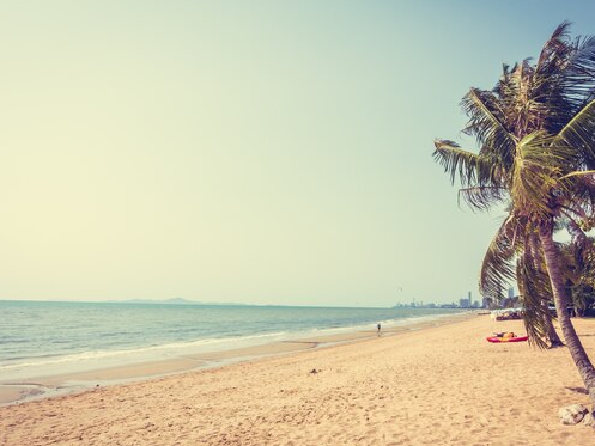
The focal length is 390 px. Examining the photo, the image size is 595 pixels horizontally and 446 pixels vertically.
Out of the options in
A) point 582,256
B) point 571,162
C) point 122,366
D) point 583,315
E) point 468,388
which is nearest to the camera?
point 571,162

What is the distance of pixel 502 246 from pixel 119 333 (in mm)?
50257

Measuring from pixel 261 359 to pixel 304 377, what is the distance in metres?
9.46

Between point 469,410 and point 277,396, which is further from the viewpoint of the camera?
point 277,396

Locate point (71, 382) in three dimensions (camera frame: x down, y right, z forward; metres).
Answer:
(7.11, -9.99, 18.03)

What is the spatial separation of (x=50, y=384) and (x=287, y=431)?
47.1 ft

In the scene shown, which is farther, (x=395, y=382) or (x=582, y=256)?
(x=395, y=382)

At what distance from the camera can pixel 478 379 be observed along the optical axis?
1112 centimetres

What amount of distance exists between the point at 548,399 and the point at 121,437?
955 centimetres

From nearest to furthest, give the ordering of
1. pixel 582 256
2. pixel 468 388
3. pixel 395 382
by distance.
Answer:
pixel 582 256
pixel 468 388
pixel 395 382

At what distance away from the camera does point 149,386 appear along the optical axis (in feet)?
50.7

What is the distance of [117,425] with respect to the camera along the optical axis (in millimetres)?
9959

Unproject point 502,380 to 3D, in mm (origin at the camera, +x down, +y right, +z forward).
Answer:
(4519, 5853, 10582)

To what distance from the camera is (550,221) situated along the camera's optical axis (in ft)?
24.3

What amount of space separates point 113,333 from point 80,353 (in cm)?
2101

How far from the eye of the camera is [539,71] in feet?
26.6

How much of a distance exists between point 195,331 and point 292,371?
3966 centimetres

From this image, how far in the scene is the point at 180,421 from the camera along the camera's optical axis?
9741 millimetres

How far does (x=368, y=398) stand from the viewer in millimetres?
10046

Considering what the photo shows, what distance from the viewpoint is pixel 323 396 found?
10.9m

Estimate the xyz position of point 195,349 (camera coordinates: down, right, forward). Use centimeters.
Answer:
(1003, -791, 3118)

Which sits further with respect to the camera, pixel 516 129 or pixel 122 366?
pixel 122 366

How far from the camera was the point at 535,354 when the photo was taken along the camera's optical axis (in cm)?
1479
